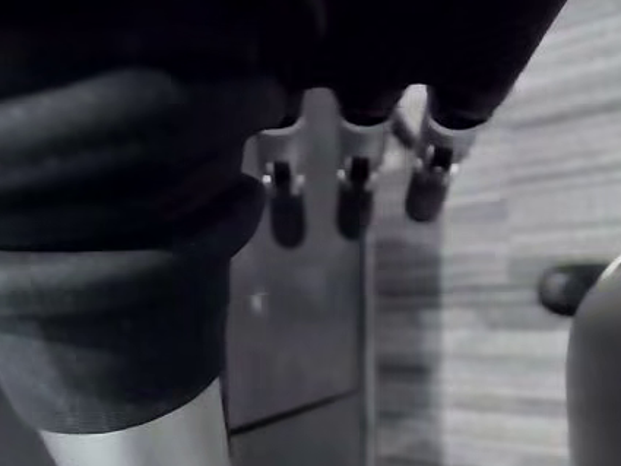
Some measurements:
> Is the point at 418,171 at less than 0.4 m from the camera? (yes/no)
Yes
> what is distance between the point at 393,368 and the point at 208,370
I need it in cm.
63.8 cm
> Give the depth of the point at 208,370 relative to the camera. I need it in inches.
2.9 in
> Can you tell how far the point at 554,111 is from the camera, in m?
0.584 m
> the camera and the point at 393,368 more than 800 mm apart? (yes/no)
No
